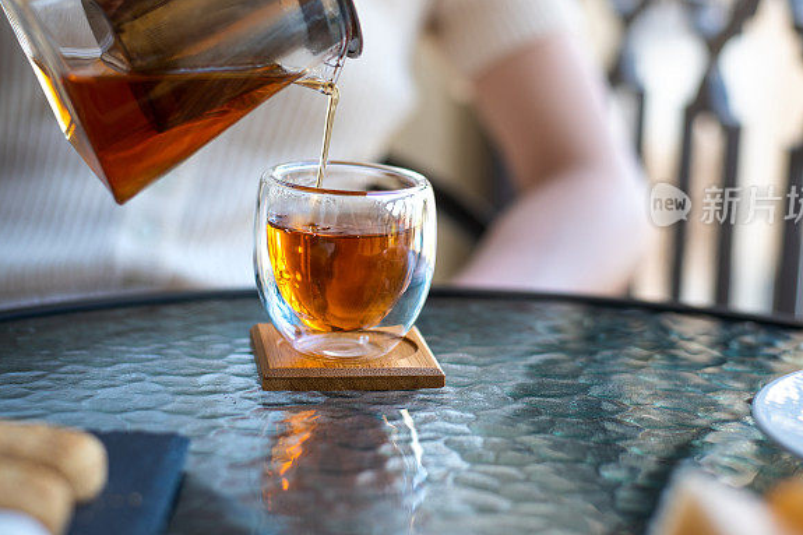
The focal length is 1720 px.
Query: Width of the double-walled glass cup at (344, 256) greater than 0.2 meters? Yes or no?
Result: No
Query: What distance separates the wooden coaster at (344, 373) from the camera (m)? Just the number.
Result: 0.712
